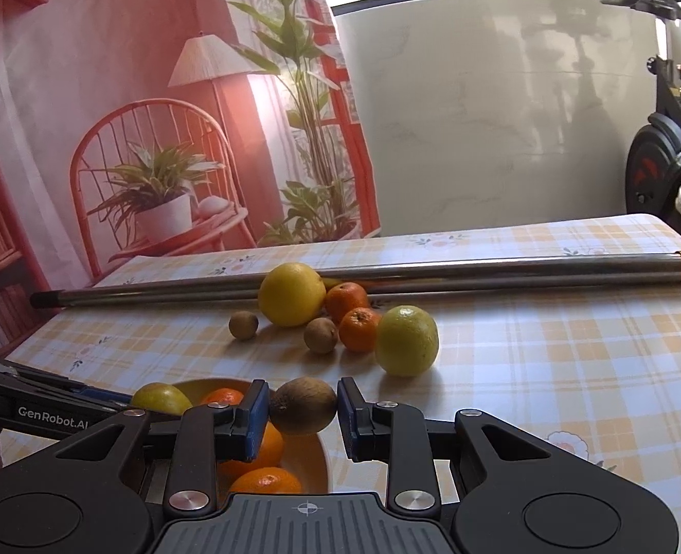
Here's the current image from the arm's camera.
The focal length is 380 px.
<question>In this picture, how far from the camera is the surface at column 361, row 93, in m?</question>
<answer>1.280 meters</answer>
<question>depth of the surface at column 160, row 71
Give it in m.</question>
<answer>0.732 meters</answer>
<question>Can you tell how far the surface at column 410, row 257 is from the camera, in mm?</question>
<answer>434 millimeters</answer>
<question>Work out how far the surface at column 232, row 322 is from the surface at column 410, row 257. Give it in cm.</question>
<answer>21.1 centimeters</answer>
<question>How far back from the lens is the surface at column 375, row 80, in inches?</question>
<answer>49.3 inches</answer>
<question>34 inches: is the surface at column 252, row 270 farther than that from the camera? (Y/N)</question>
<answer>N</answer>
